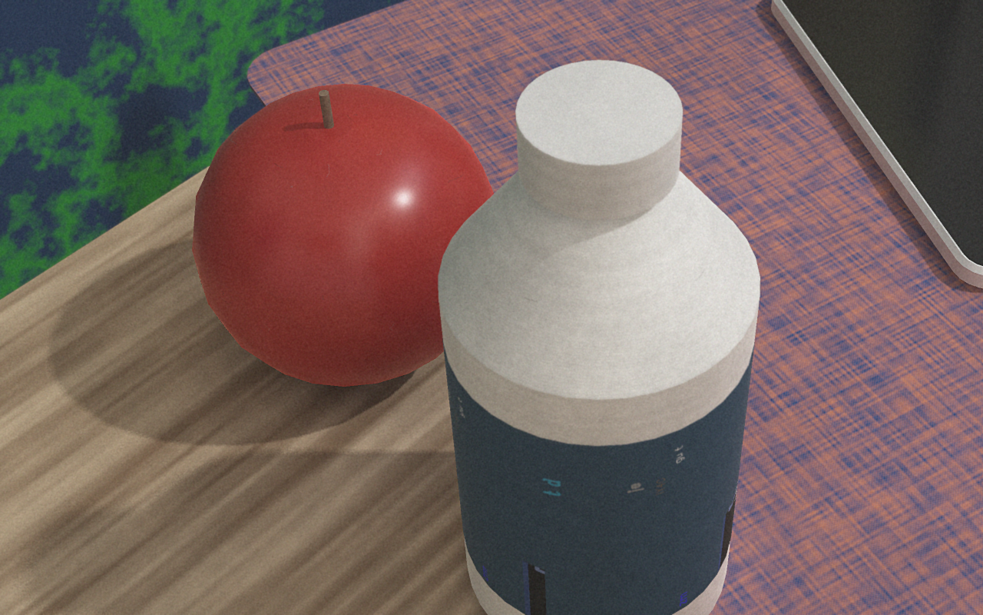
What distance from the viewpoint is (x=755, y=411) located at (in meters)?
0.39

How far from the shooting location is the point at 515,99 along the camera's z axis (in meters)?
0.49

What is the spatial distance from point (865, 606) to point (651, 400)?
0.359ft

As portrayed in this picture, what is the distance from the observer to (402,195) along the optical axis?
1.166 ft

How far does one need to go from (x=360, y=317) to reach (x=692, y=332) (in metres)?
0.11

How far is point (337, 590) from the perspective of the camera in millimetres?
360

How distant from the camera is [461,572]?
36.2 cm

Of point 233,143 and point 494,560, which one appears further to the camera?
point 233,143

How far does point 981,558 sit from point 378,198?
0.560ft

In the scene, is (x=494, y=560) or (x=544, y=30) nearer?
(x=494, y=560)

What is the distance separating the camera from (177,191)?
467mm

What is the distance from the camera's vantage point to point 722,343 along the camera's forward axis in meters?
0.28

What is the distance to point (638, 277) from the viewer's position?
0.875 ft

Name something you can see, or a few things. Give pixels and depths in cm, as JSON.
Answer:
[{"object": "bottle", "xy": [598, 360], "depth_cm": 26.9}]

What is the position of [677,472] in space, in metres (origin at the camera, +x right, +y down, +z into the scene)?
(0.037, 0.033, 0.292)

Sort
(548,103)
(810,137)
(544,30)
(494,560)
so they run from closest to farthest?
(548,103) < (494,560) < (810,137) < (544,30)

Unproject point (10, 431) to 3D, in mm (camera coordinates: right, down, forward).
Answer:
(-132, 34, 400)

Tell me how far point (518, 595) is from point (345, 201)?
10.2cm
